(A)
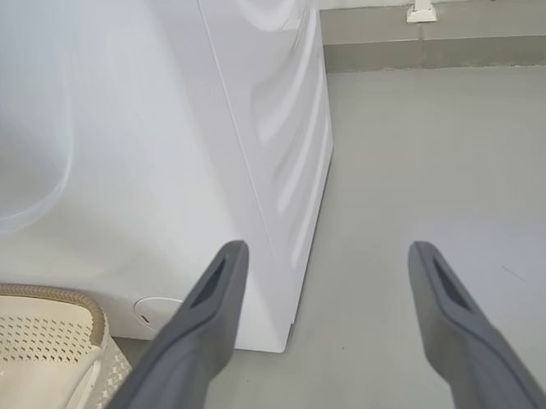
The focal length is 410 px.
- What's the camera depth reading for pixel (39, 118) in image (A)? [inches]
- Around 11.7in.
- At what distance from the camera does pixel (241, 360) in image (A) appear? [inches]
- That's 18.5in.
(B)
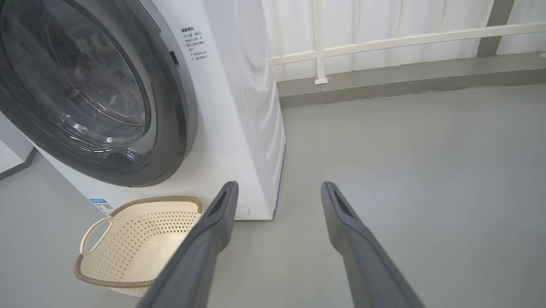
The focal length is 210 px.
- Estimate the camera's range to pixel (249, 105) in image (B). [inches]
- It's roughly 17.0in from the lens.
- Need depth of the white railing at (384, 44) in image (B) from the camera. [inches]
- Maybe 38.9in.
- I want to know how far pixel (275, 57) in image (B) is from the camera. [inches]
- The camera is 41.7in from pixel (275, 57) in image (B).
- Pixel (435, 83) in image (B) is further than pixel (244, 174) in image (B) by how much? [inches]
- It's 19.2in deeper.
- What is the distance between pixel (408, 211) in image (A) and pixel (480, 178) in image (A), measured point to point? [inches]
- The distance is about 5.3in.
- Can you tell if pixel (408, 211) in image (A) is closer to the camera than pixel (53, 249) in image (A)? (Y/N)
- N
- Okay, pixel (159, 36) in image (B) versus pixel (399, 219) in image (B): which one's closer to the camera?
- Pixel (159, 36) in image (B), by the look of it.
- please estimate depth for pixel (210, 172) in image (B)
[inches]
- 18.4in or so.
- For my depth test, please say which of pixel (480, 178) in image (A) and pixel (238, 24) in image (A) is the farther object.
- pixel (480, 178) in image (A)
